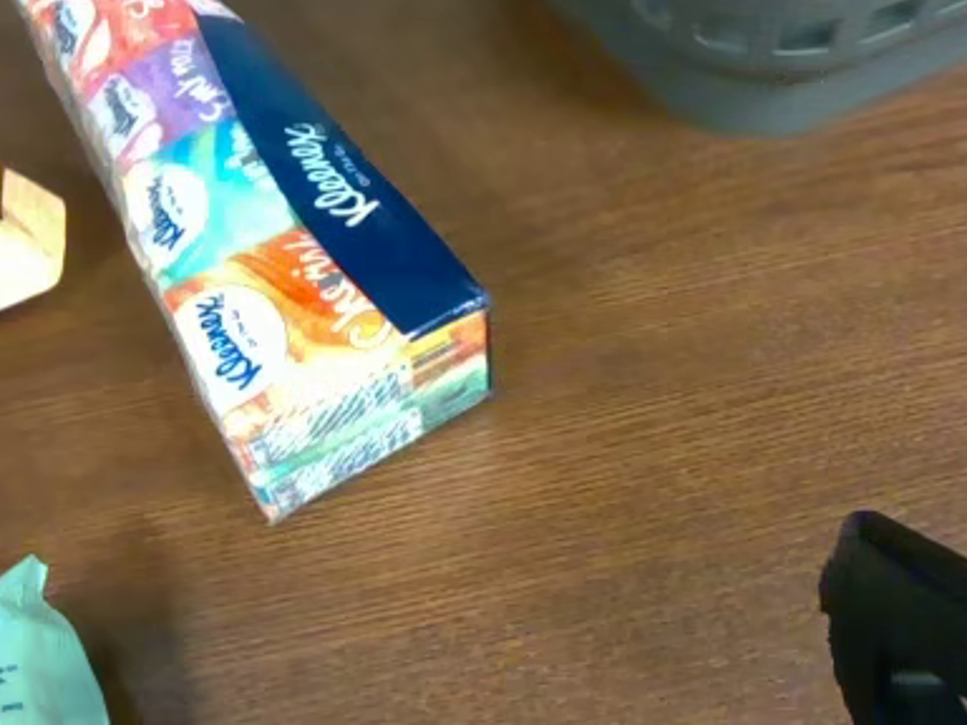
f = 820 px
To center on the colourful tissue pack at (316, 293), the arm must translate left.
The green packet at (31, 685) appears at a camera distance of 17.8 cm.
The lateral move that lines the hand up with the green packet at (31, 685) is 8.6 cm left.
The up/down offset of the green packet at (31, 685) from the tool axis, in the end effector's frame, is 8.8 cm down.
